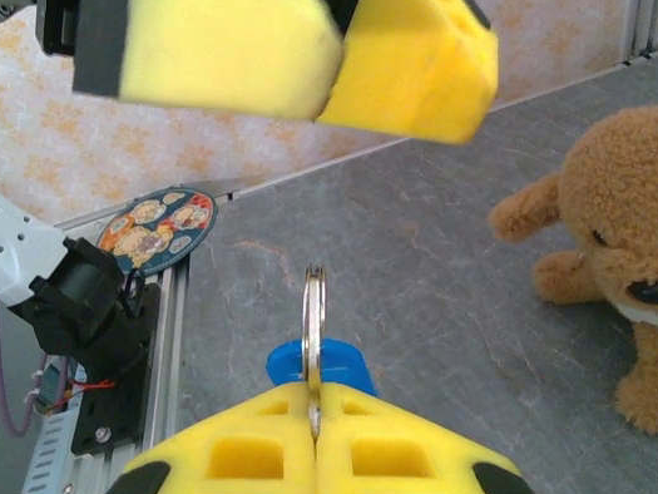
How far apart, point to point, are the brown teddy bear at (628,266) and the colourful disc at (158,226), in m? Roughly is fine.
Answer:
About 0.58 m.
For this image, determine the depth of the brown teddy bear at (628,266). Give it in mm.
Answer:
About 261 mm.
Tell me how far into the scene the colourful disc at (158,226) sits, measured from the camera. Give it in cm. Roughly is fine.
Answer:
About 69 cm.
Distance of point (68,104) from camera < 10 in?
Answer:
No.
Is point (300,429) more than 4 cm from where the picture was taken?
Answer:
Yes.
